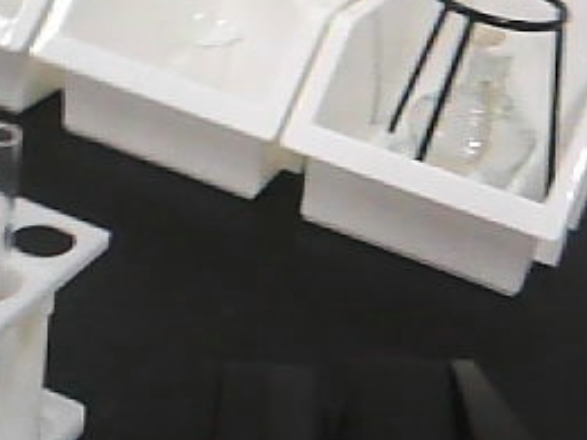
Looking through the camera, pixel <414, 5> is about 72.0cm away.
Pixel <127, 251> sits 60.9cm from the camera.
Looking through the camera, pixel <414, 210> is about 60.8cm away.
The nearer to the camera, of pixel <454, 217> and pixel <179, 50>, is pixel <454, 217>.
